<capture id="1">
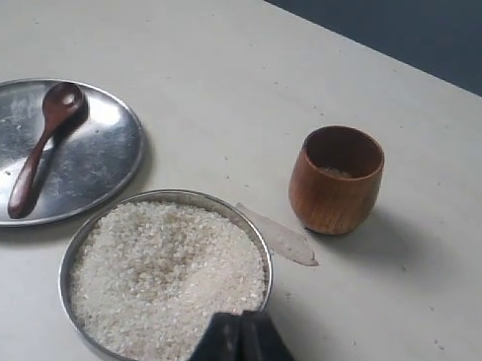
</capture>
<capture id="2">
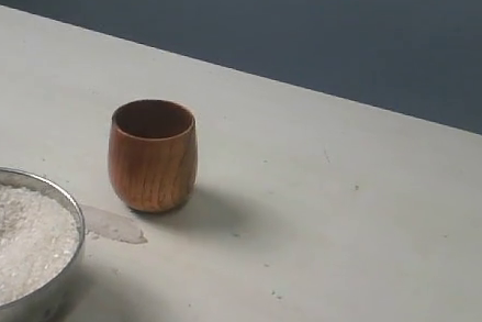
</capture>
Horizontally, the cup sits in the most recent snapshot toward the left.
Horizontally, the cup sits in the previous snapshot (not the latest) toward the right.
